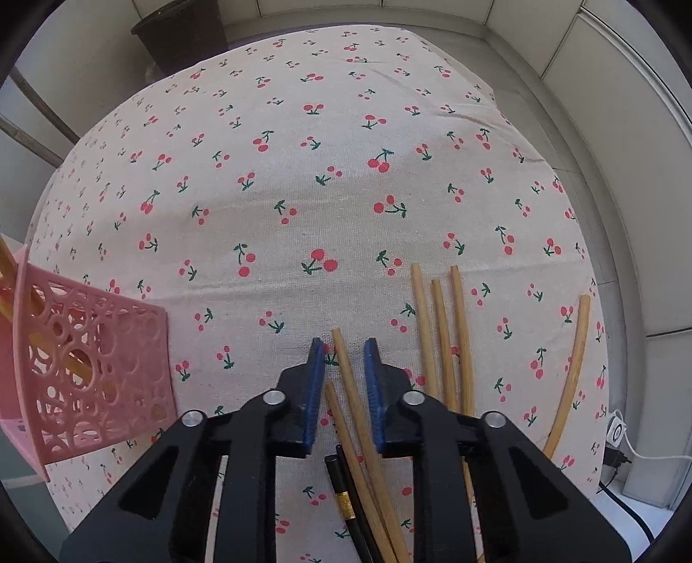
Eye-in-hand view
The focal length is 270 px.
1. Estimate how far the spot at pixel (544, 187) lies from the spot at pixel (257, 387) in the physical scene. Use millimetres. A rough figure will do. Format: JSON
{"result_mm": 234}
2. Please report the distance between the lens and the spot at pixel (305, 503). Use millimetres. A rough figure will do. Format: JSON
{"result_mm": 108}
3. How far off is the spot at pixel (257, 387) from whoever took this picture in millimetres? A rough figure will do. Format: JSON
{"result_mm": 123}
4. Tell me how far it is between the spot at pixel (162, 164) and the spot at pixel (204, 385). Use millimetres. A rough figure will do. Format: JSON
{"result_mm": 155}
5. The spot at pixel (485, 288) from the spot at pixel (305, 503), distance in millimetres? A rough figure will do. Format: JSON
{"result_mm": 156}
